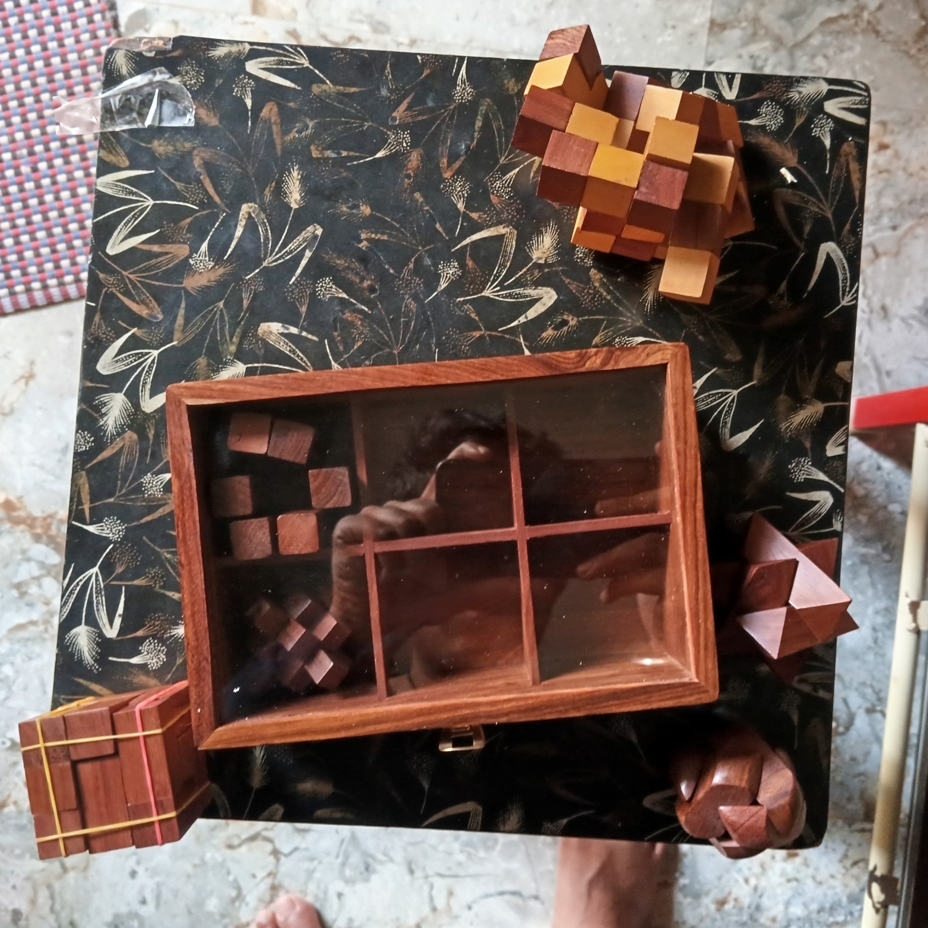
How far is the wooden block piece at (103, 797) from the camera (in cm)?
44.5
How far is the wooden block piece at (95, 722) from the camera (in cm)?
44.5
